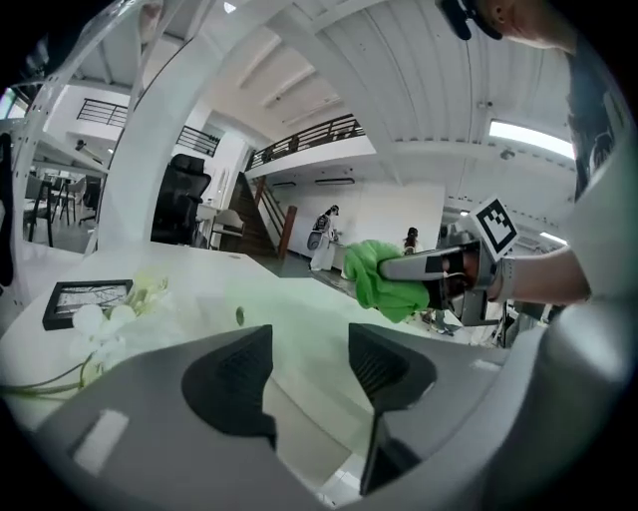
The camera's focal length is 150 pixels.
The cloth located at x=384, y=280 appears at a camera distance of 18 cm.
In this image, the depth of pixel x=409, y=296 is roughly 17 cm.
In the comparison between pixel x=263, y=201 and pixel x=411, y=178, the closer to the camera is pixel x=411, y=178.
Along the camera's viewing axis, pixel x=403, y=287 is 17 cm out.
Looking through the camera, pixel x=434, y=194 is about 264 cm away.
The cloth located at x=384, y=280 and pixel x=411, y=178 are 381 cm apart.
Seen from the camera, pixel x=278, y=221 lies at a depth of 384 cm.
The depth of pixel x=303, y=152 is 338 cm.
